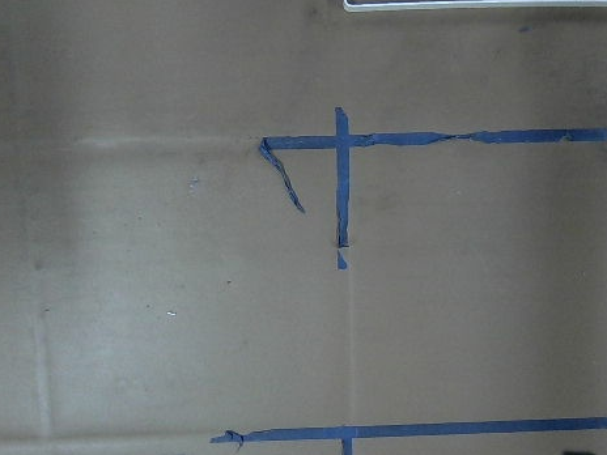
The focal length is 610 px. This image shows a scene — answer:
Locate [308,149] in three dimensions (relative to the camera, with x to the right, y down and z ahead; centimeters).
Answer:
(0.4, -6.1, 48.1)

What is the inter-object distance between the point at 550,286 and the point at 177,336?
30.6 centimetres

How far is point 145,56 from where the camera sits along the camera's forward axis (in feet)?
1.564

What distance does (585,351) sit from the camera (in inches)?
19.42

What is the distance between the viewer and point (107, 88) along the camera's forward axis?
479 mm

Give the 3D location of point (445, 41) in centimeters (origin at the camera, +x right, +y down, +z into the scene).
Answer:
(11.0, -14.4, 47.3)

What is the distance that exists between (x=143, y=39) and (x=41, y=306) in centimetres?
22.5

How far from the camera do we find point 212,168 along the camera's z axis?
1.585 ft

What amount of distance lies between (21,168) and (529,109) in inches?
15.75

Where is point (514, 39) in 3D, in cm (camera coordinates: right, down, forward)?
(16.4, -14.6, 47.3)

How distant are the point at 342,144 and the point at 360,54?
0.070 m

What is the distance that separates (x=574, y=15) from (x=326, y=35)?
0.636 feet

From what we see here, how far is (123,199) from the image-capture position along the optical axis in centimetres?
48.6

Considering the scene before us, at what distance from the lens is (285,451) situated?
502 mm

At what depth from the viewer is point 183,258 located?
1.605ft

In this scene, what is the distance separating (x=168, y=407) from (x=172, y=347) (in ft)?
0.167

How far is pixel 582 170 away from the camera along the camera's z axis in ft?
1.577

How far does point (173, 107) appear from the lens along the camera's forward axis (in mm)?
480
